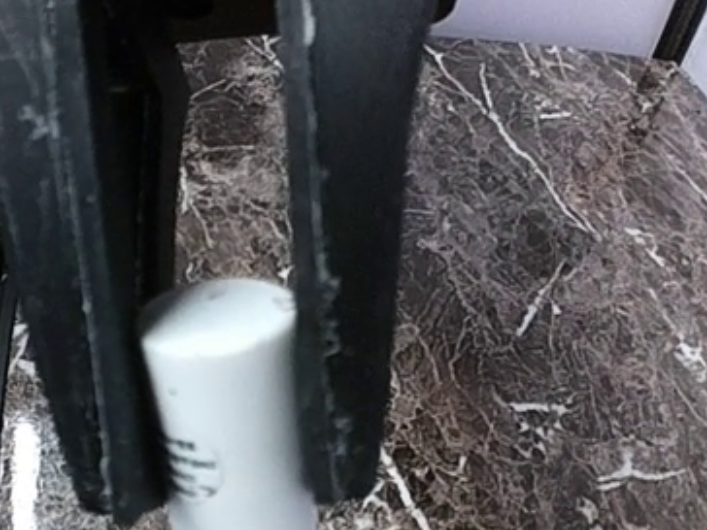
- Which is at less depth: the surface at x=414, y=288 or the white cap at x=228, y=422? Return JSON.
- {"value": "white cap at x=228, y=422"}
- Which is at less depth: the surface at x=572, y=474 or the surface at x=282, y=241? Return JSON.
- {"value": "surface at x=572, y=474"}
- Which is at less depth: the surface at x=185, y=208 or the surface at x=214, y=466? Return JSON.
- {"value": "surface at x=214, y=466"}
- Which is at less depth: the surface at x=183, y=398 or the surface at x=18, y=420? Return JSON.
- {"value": "surface at x=183, y=398"}
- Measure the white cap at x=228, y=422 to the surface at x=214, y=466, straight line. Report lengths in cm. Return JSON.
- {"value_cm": 0.5}
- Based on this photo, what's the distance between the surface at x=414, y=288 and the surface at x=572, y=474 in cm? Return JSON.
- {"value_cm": 15.7}
